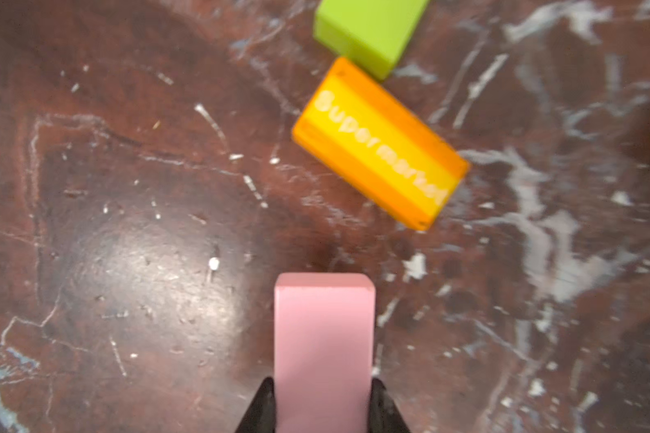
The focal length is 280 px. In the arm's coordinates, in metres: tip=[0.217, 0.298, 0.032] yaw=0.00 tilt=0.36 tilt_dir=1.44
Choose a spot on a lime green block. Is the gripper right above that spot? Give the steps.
Lime green block: at (365, 17)
Spot straight below the gripper: (315, 391)
Gap right in the picture ≈ 0.018 m
Gap up in the picture ≈ 0.116 m
Picture right, in the arm's axes = (cos(yaw), sin(yaw)) = (cos(0.00), sin(0.00)) = (1.000, 0.000)
Picture up, in the arm's axes = (-sin(yaw), cos(yaw)) = (0.000, 1.000)
Move = gap right × picture right + gap up × picture up = 0.018 × (1.000, 0.000) + 0.116 × (0.000, 1.000) = (0.018, 0.116) m
Goal = tip + move = (0.217, 0.298) + (0.018, 0.116) = (0.235, 0.414) m
Distance to move = √(0.018² + 0.116²) = 0.117 m
Lined up (within 0.02 m)? 0.117 ≥ 0.02, so no
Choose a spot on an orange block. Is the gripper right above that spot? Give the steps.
Orange block: at (354, 127)
Spot straight below the gripper: (315, 391)
Gap right in the picture ≈ 0.015 m
Gap up in the picture ≈ 0.083 m
Picture right, in the arm's axes = (cos(yaw), sin(yaw)) = (cos(0.00), sin(0.00)) = (1.000, 0.000)
Picture up, in the arm's axes = (-sin(yaw), cos(yaw)) = (0.000, 1.000)
Move = gap right × picture right + gap up × picture up = 0.015 × (1.000, 0.000) + 0.083 × (0.000, 1.000) = (0.015, 0.083) m
Goal = tip + move = (0.217, 0.298) + (0.015, 0.083) = (0.232, 0.381) m
Distance to move = √(0.015² + 0.083²) = 0.084 m
Lined up (within 0.02 m)? 0.084 ≥ 0.02, so no
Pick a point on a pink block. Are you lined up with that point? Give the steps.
Pink block: at (324, 305)
Spot straight below the gripper: (315, 391)
Gap right in the picture ≈ 0.003 m
Gap up in the picture ≈ 0.031 m
Picture right, in the arm's axes = (cos(yaw), sin(yaw)) = (cos(0.00), sin(0.00)) = (1.000, 0.000)
Picture up, in the arm's axes = (-sin(yaw), cos(yaw)) = (0.000, 1.000)
Move = gap right × picture right + gap up × picture up = 0.003 × (1.000, 0.000) + 0.031 × (0.000, 1.000) = (0.003, 0.031) m
Goal = tip + move = (0.217, 0.298) + (0.003, 0.031) = (0.220, 0.329) m
Distance to move = √(0.003² + 0.031²) = 0.031 m
Lined up (within 0.02 m)? 0.031 ≥ 0.02, so no
